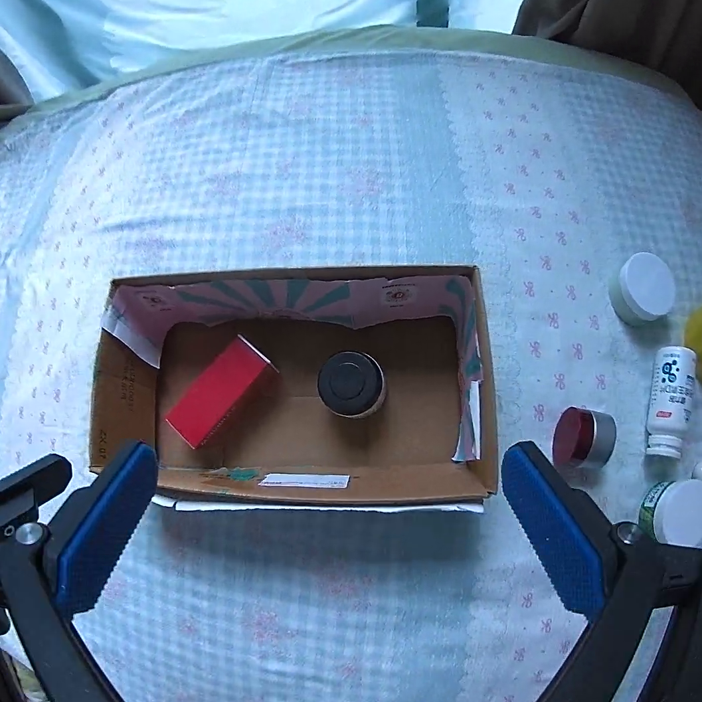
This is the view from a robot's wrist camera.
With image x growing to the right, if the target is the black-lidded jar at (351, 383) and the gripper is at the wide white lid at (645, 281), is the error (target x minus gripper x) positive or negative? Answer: Negative
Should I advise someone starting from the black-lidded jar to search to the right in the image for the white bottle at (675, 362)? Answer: Yes
